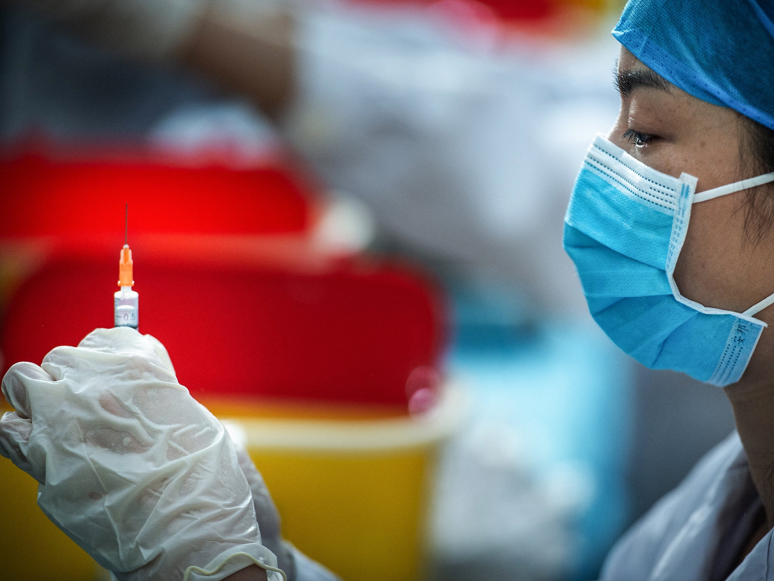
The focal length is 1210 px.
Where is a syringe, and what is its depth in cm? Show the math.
Location: (125, 284)
Edges: (125, 204), (126, 325)
Span in the image = √((126 − 125)² + (325 − 204)²) = 121 px
Real span ≈ 6.0 cm
Distance from the camera = focal length × real span / span in the image = 1210 × 6.0 / 121 = 60.0 cm
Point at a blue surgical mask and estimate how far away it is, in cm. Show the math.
Location: (645, 259)
Edges: (587, 152), (729, 383)
Span in the image = √((729 − 587)² + (383 − 152)²) = 271 px
Real span ≈ 15.0 cm
Distance from the camera = focal length × real span / span in the image = 1210 × 15.0 / 271 = 67.0 cm
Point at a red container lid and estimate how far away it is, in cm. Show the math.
Location: (248, 325)
Edges: (9, 304), (442, 340)
Span in the image = √((442 − 9)² + (340 − 304)²) = 434 px
Real span ≈ 31.5 cm
Distance from the camera = focal length × real span / span in the image = 1210 × 31.5 / 434 = 87.8 cm
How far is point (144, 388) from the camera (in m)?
0.564
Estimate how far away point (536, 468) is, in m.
1.199
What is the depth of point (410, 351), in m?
0.898
